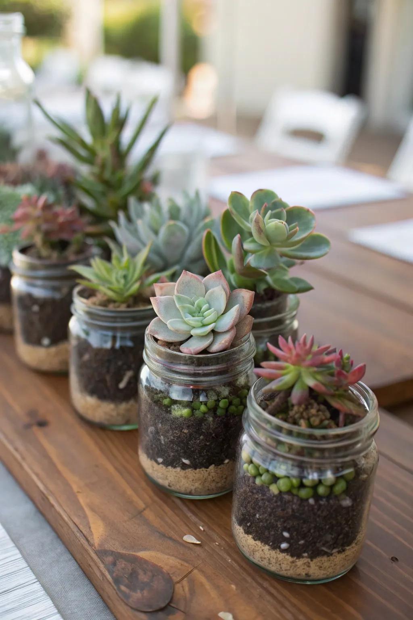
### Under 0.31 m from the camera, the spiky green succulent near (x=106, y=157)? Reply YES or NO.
NO.

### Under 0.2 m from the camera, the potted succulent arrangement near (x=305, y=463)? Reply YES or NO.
NO.

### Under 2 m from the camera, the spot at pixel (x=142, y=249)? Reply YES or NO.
YES.

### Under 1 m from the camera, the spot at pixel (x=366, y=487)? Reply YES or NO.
YES.

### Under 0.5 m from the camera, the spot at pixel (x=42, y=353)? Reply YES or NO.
NO.

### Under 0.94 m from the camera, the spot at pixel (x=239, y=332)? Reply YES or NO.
YES.

